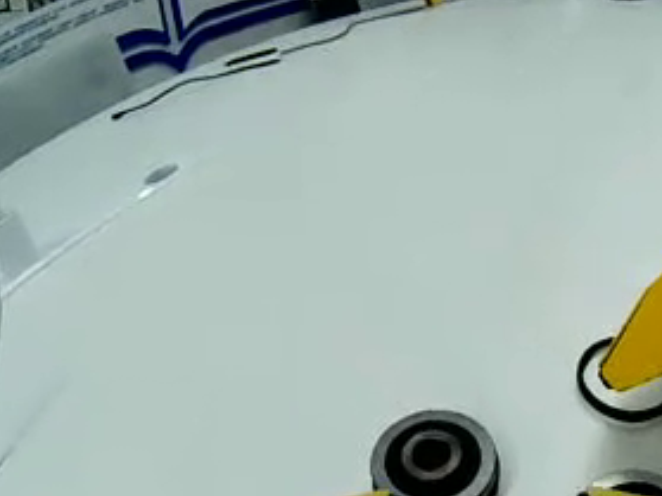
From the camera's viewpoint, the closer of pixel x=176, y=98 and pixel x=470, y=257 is pixel x=470, y=257.
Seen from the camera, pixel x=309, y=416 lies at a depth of twenty-one centimetres.
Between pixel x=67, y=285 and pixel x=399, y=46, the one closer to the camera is pixel x=67, y=285.
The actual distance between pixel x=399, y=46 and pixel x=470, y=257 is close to sixty-four centimetres.
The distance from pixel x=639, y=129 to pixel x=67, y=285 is forty-nine centimetres.
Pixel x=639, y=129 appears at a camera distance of thirty-six centimetres.
